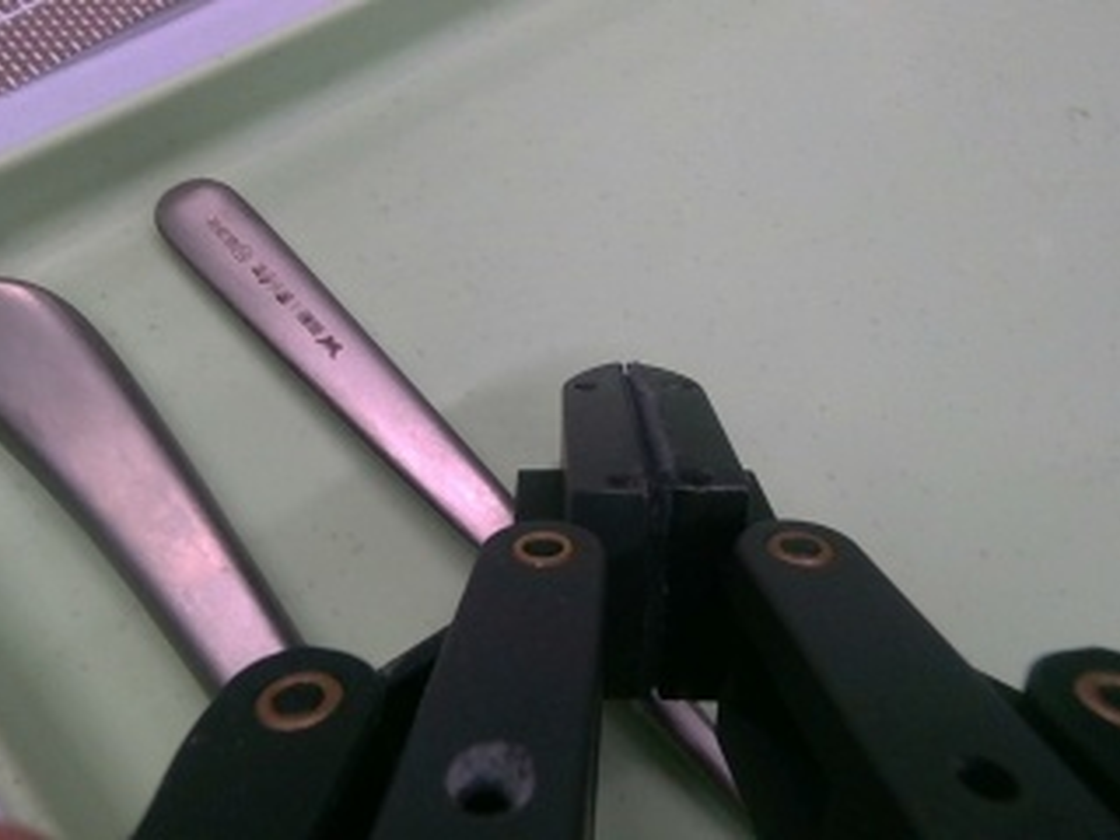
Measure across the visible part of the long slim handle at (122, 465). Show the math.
Actual size ~ 1.5 cm
Edge pixels: (71, 511), (165, 428)
Size in the image = sqrt((165 - 71)**2 + (511 - 428)**2) = 125 px
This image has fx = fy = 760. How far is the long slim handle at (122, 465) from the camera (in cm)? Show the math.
Distance from the camera = focal length * actual size / size in the image = 760 * 1.5 / 125 = 9.1 cm
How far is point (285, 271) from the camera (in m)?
0.115
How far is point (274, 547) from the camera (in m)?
0.102
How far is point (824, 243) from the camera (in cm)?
13.5
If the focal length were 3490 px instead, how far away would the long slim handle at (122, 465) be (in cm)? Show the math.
Distance from the camera = focal length * actual size / size in the image = 3490 * 1.5 / 125 = 41.9 cm
